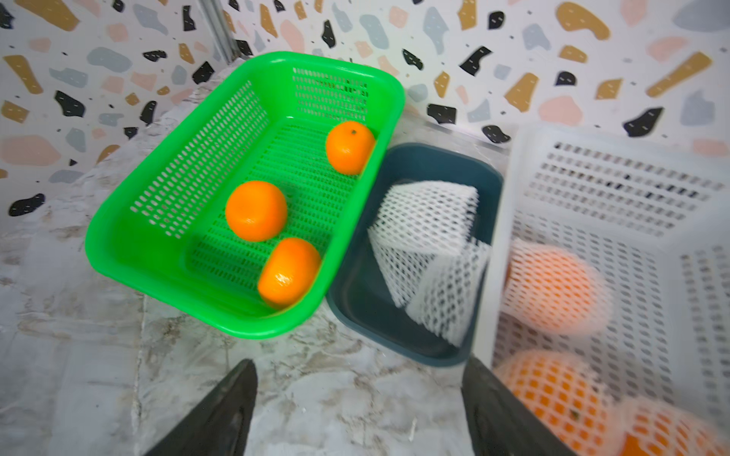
> Is the netted oranges farther from the gripper's fingertips than 32 cm, taking the shortest straight path?
Options: No | Yes
No
> Tell me whether the green basket at (139,269) is left or right of the netted oranges in the image.
Options: left | right
left
> Is 7 cm forward too far, in the sense that the gripper's fingertips would go past the green basket at (139,269)?
Options: Yes | No
No
